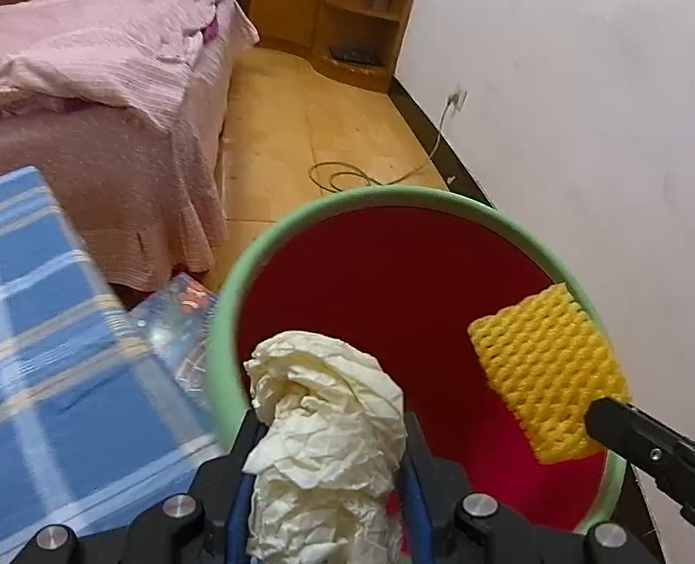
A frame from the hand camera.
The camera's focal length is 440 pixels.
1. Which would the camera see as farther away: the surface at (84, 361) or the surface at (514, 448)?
surface at (514, 448)
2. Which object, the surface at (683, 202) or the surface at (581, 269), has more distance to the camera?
surface at (581, 269)
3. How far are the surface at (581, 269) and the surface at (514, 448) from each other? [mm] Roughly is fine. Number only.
768
